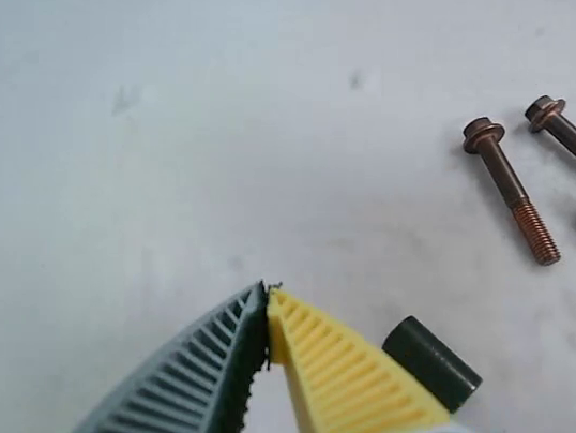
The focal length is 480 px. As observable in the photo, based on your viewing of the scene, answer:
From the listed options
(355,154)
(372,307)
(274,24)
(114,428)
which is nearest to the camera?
(114,428)

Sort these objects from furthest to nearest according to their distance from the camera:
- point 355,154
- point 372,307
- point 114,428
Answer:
point 355,154
point 372,307
point 114,428

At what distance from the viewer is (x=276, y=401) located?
18.9cm

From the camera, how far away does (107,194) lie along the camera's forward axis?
254 millimetres

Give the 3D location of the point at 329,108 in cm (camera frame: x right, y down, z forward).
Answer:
(2.3, -6.0, 26.8)

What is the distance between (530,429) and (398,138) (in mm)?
143

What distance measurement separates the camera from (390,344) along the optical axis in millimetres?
186

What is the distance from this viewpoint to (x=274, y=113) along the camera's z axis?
0.272m

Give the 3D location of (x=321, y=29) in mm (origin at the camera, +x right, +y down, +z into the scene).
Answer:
(22, -120, 308)

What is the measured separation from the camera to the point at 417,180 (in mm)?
236

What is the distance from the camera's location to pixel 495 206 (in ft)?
0.733

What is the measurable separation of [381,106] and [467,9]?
10.1cm

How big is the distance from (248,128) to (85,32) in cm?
16.1

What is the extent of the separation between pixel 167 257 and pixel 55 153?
0.105 m

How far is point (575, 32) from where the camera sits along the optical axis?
280 mm

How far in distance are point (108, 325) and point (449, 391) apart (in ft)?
0.467

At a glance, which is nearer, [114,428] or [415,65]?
[114,428]

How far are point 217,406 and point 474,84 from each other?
0.785 ft

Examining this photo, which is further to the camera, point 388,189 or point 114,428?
point 388,189

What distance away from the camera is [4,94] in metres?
0.313

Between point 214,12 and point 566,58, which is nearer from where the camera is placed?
point 566,58

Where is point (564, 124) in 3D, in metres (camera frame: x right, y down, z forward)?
(0.133, -0.044, 0.230)

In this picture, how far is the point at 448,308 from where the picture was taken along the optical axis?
20.1cm
